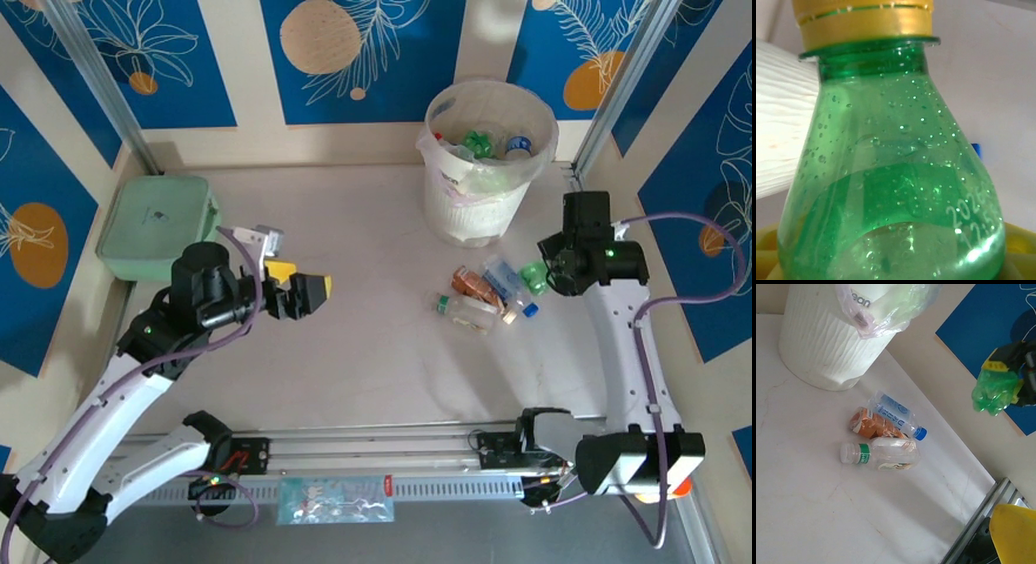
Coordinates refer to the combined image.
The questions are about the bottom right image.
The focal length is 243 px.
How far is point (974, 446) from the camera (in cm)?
79.2
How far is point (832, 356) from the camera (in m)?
0.486
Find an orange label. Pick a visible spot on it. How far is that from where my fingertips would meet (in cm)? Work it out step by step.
Where the fingertips would meet: at (870, 517), depth ~ 9.4 cm
Orange label: at (872, 422), depth ~ 49.8 cm
Ahead = object depth - fingertip depth = 49.8 - 9.4 = 40.4 cm
Right of the fingertips ~ 1.1 cm
Down from the fingertips ~ -4.6 cm
Distance = sqrt(ahead**2 + right**2 + down**2) = sqrt(40.4**2 + 1.1**2 + (-4.6)**2) = 40.7 cm
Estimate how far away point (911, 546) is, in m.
0.447
